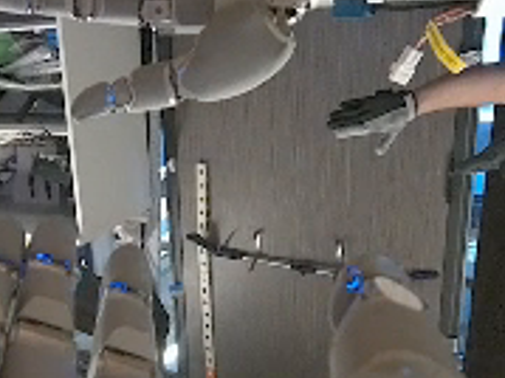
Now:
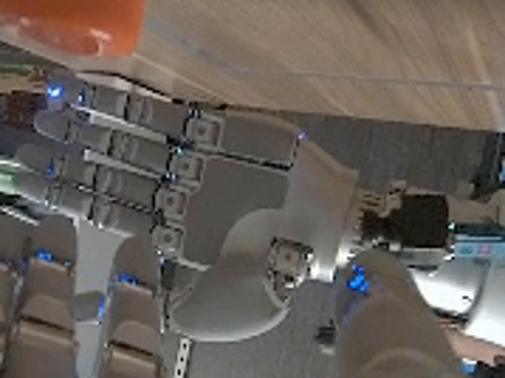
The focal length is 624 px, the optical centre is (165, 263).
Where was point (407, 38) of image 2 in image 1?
out of view
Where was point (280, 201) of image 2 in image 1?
out of view
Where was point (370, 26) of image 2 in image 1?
out of view
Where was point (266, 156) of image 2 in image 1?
out of view
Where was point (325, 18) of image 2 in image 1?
out of view
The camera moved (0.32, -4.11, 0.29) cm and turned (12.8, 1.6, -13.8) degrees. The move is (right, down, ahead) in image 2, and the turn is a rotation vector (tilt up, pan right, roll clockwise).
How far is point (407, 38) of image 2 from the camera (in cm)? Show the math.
In image 1: out of view, so can't triangulate
Depth by eye ~ 43.9 cm
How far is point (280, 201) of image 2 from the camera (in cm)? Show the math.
In image 1: out of view, so can't triangulate
Depth by eye ~ 36.7 cm
